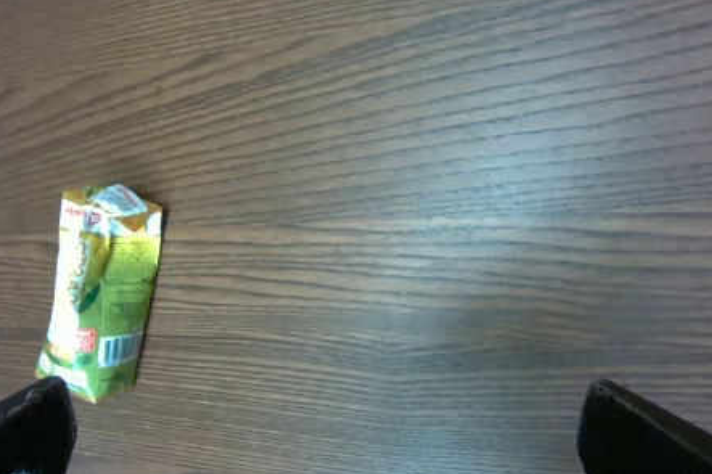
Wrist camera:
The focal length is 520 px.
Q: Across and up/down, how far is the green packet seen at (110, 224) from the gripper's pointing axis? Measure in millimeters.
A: 139 millimeters left and 72 millimeters down
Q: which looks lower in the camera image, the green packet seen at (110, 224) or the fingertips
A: the fingertips
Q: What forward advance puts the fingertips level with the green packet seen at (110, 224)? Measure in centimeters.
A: 22.9 centimeters
